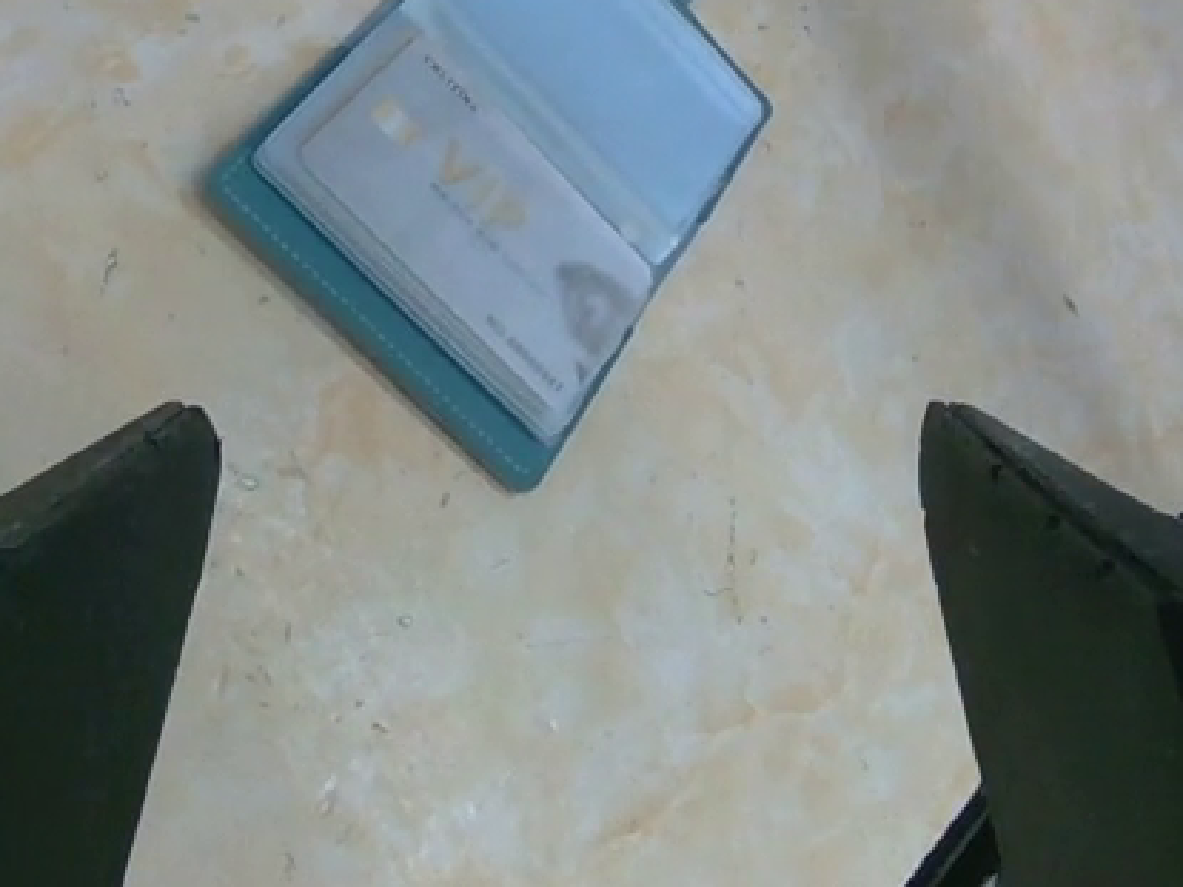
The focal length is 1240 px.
(1) Which is the smaller physical object here, the pale credit card or the card holder at x=537, y=49?
Solution: pale credit card
(2) What 3D move in camera directions (left/right, up/down, forward/back) takes the pale credit card at x=429, y=163 to the position of the card holder at x=537, y=49? Use cm. Positive means right and up and forward.
Solution: [+2.5, +3.4, +3.5]
